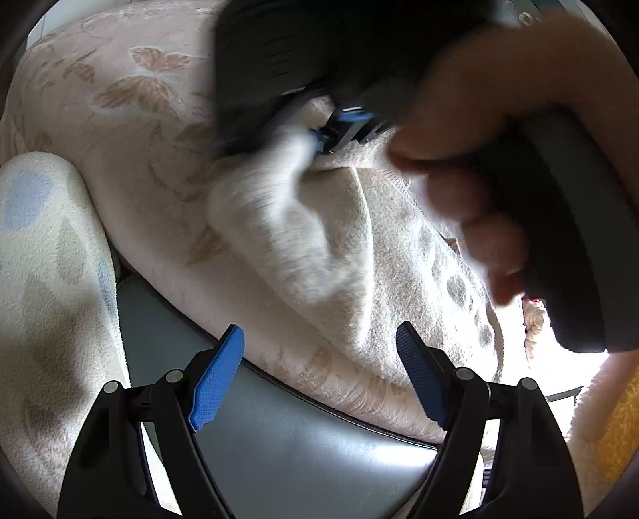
Distance of the surface at [234, 437] from the lens, in inches? roughly 4.8 inches
Distance of the surface at [140, 156] from the lens, in inches? roughly 4.7 inches
Distance of the surface at [268, 321] from the lens, in inches? roughly 5.8 inches
Distance of the surface at [209, 162] from the lens, in inches? roughly 6.0 inches
Distance of the surface at [167, 212] from the lens, in inches? roughly 5.0 inches
